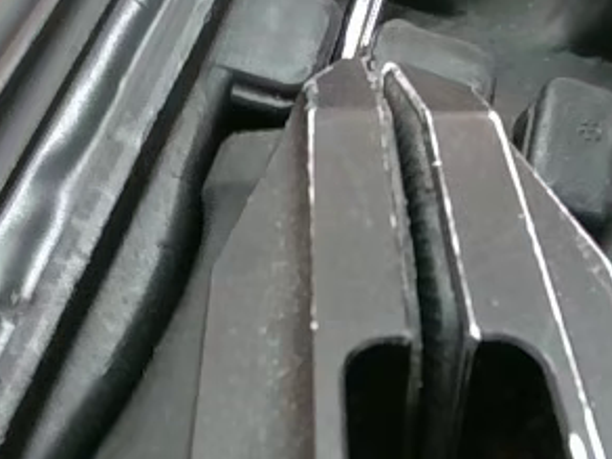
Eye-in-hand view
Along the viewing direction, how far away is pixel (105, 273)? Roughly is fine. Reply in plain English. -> Depth: 9 centimeters.
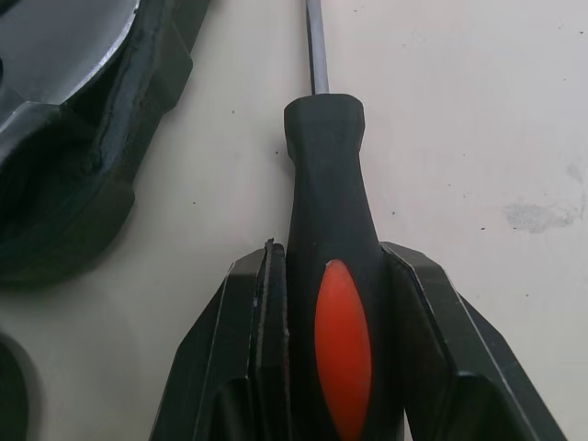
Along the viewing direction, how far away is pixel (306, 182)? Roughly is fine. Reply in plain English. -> Depth: 9 centimeters.
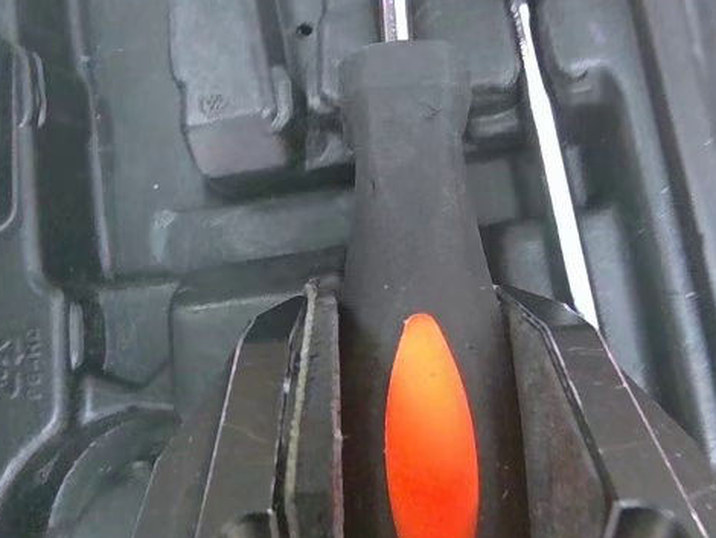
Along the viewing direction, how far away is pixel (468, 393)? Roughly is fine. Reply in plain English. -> Depth: 8 centimeters.
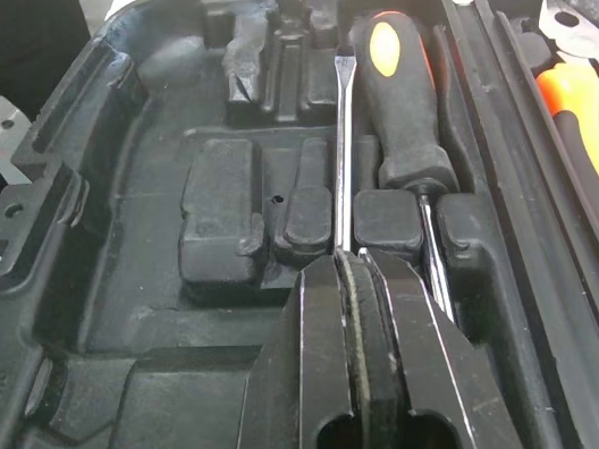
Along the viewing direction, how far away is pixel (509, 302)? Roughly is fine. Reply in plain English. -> Depth: 10 centimeters.
